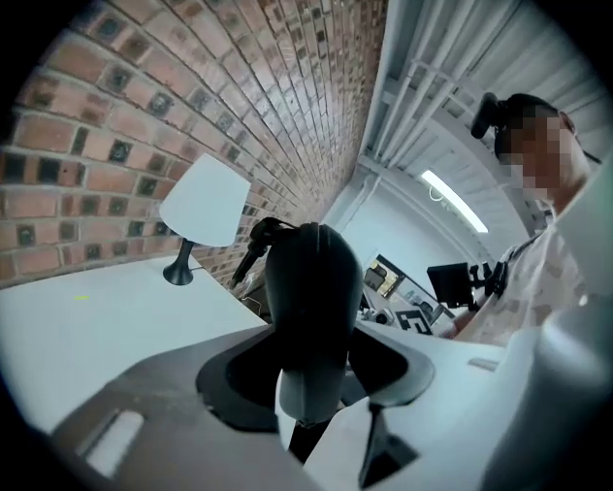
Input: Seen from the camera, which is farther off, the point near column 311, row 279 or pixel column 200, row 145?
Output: Pixel column 200, row 145.
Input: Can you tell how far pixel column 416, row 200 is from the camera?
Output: Roughly 6.6 feet.
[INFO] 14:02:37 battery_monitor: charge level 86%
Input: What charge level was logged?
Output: 86%
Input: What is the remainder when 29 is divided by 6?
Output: It's 5
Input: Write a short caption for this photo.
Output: A fisheye view of a workspace with a small lamp on a white table and a person standing at the right.
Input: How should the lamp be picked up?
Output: Grip it gently by its dark stem or base, avoiding the shade so it isn't crushed.
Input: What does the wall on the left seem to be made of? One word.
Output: Brick
